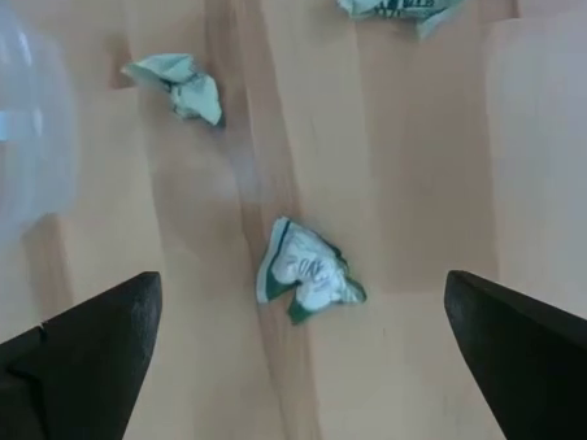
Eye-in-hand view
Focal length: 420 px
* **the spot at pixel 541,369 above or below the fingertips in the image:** Below.
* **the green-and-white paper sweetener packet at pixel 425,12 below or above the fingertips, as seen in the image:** Above.
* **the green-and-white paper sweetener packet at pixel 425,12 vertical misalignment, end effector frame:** Up 7 cm.
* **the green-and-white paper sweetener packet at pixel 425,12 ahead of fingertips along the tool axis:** 7 cm.
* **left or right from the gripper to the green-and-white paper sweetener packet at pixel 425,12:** Right.
